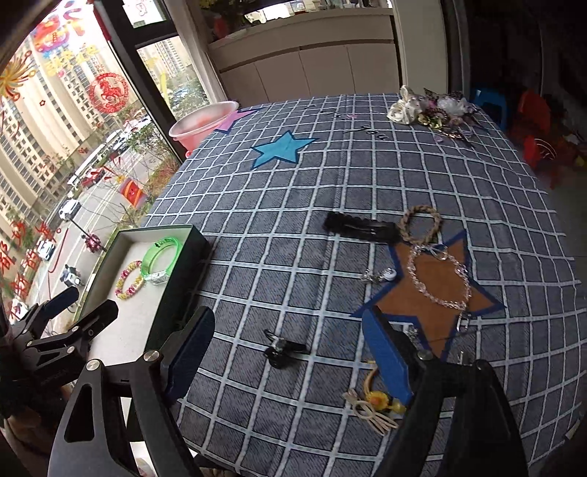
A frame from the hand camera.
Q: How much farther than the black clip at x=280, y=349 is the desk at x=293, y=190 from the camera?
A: Roughly 126 mm farther from the camera.
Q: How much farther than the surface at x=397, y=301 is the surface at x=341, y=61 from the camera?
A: Roughly 747 mm farther from the camera.
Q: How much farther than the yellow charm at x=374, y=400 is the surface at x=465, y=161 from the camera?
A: Roughly 117 mm farther from the camera.
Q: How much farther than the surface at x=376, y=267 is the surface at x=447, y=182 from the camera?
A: Roughly 31 mm farther from the camera.
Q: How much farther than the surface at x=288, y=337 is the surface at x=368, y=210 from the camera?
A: Roughly 56 mm farther from the camera.
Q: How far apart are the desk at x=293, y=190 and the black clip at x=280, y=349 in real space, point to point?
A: Around 208 mm.
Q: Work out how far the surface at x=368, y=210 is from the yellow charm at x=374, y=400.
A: Roughly 201 mm.
